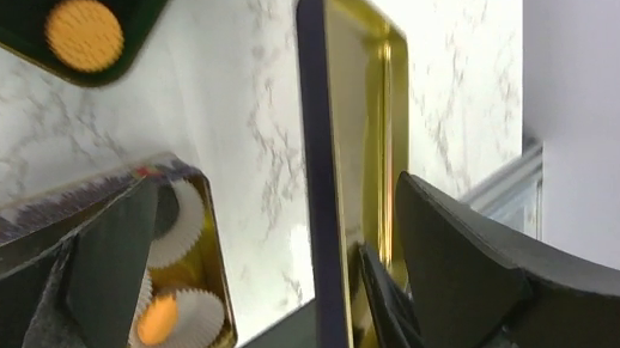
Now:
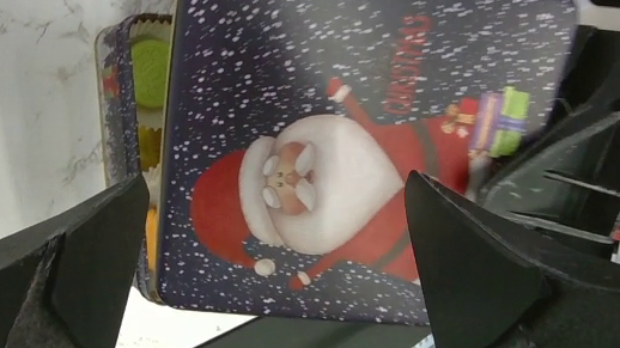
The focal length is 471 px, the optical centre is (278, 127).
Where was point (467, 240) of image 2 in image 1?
on the gripper
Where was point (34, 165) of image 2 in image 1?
out of view
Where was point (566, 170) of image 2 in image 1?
out of view
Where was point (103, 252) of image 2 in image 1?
on the gripper
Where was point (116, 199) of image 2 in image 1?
on the gripper
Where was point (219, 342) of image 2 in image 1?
out of view
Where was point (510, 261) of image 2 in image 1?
on the gripper
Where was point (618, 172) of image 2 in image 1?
out of view
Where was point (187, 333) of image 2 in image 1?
out of view
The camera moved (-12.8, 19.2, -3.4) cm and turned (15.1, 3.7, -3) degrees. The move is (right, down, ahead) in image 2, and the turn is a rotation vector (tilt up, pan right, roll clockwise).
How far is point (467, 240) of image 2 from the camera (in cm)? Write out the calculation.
In image 1: it moves with the camera, so can't triangulate
Estimated depth ≈ 10.0 cm
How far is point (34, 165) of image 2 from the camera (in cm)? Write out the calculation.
In image 1: out of view, so can't triangulate
Estimated depth ≈ 27.7 cm
